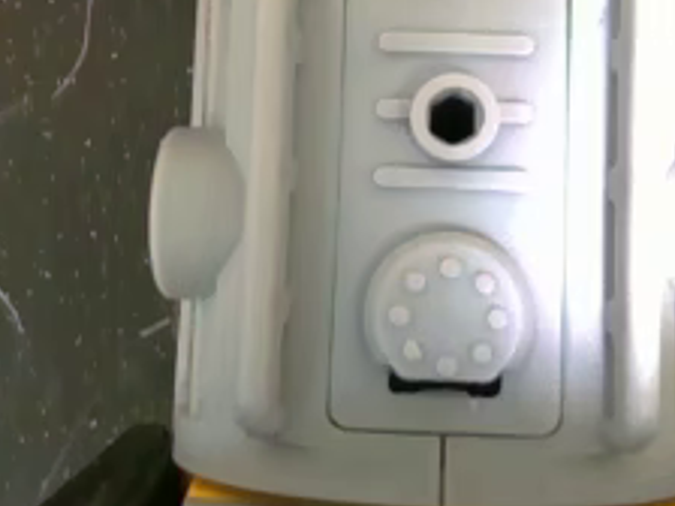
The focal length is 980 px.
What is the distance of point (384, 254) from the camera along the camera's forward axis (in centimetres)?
7.9

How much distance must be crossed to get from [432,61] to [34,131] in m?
0.086

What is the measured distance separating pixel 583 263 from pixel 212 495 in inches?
1.40

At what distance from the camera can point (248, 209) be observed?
80mm

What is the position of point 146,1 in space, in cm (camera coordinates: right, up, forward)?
(-2.9, 3.8, 14.7)

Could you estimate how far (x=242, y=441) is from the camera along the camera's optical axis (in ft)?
0.263

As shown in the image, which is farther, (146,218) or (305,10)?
(146,218)

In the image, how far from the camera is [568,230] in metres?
0.078

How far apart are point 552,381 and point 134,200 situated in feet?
0.276

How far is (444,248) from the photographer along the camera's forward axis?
0.076 m

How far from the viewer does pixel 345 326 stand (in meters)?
0.079

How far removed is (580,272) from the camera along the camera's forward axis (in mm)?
78

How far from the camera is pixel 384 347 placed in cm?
7.7

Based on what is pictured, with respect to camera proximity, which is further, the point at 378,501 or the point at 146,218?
the point at 146,218

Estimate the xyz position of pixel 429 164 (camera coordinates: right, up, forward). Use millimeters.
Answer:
(7, 7, 79)

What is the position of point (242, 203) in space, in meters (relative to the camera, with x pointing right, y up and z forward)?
(-0.008, 0.004, 0.080)

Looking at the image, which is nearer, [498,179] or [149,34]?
[498,179]

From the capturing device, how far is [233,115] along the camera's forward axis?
0.082 meters

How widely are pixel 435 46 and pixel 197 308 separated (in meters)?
0.029
